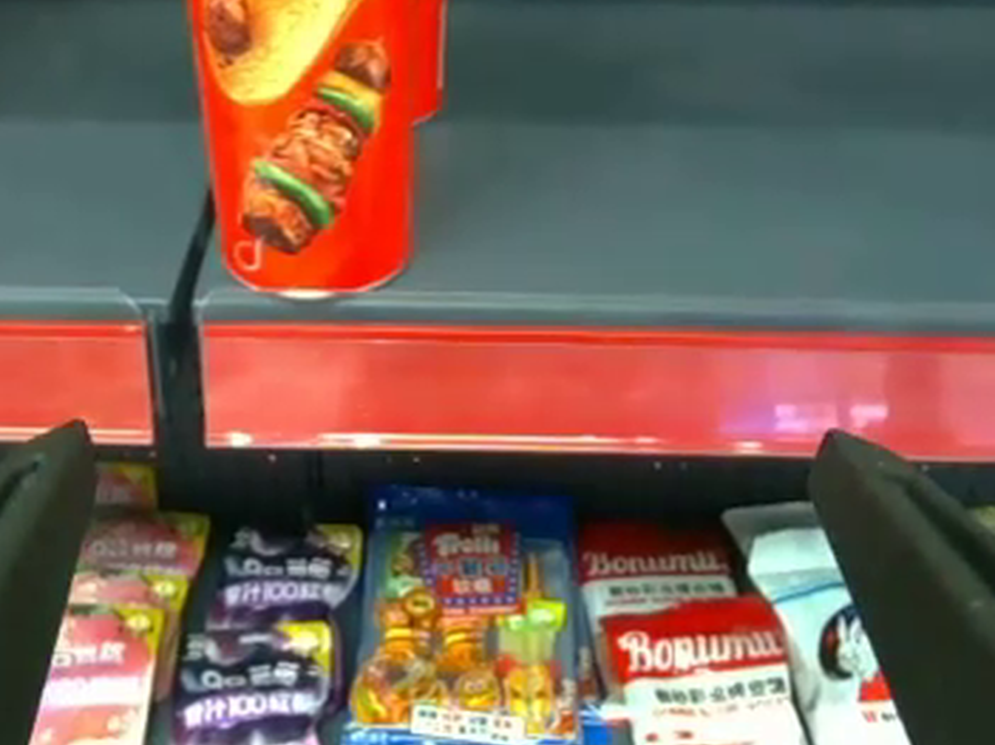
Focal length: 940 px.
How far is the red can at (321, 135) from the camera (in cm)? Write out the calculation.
Real size ≈ 6.0 cm
Endpoints: (208, 135), (412, 135)
Size in the image = 412 − 208 = 204 px
Distance = focal length × real size ÷ size in the image = 940 × 6.0 ÷ 204 = 27.6 cm
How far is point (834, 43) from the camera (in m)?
0.458
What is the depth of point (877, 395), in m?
0.298
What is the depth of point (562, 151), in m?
0.376
